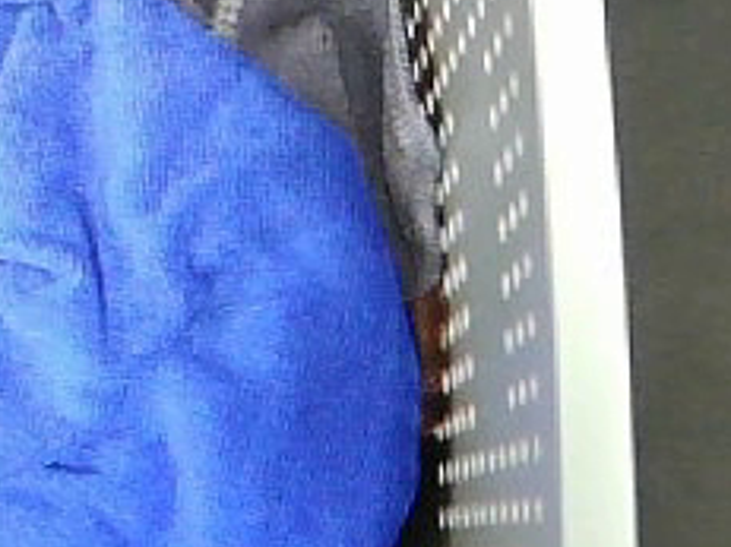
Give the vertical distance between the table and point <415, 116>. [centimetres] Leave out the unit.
7.5
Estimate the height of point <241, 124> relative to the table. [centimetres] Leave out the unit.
8.0
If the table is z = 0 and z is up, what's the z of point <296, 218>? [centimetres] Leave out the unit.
7.5
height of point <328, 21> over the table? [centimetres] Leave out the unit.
5.8
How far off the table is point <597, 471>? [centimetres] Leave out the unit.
15.7
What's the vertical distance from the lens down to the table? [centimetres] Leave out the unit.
40.0
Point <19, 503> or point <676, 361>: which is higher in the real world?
point <19, 503>
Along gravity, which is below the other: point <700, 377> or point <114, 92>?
point <700, 377>
